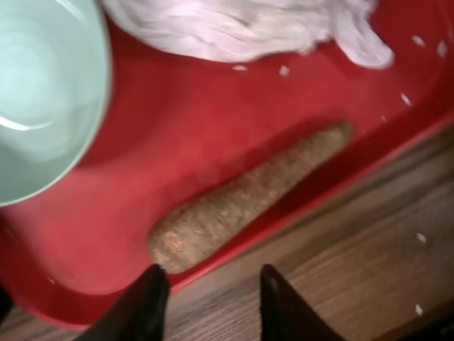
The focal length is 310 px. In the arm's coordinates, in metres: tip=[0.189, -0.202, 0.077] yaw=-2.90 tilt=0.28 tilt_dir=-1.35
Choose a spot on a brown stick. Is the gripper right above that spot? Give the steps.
Brown stick: pixel (198, 227)
Spot straight below the gripper: (211, 220)
Offset right in the picture ≈ -0.006 m
Offset up in the picture ≈ -0.004 m
Picture right, in the arm's axes = (cos(yaw), sin(yaw)) = (cos(-2.90), sin(-2.90)) = (-0.971, -0.239)
Picture up, in the arm's axes = (-sin(yaw), cos(yaw)) = (0.239, -0.971)
Move = offset right × picture right + offset up × picture up = -0.006 × (-0.971, -0.239) + (-0.004) × (0.239, -0.971) = (0.005, 0.005) m
Target = tip + move = (0.189, -0.202) + (0.005, 0.005) = (0.194, -0.197) m
Distance to move = √(0.005² + 0.005²) = 0.007 m
Lined up (within 0.02 m)? 0.007 < 0.02, so yes
